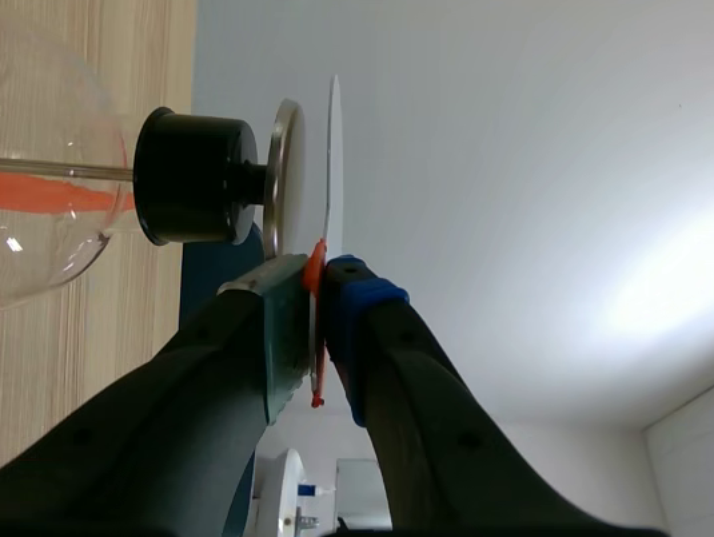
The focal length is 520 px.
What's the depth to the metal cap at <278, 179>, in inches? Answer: 5.1
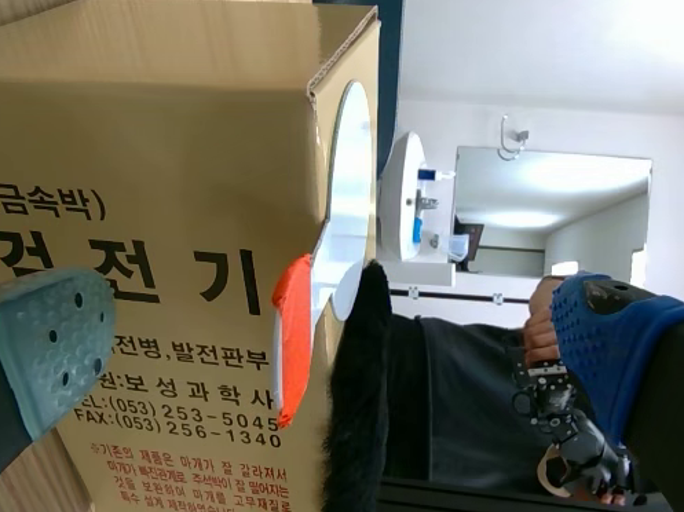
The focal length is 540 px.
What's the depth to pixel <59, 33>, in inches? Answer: 5.9
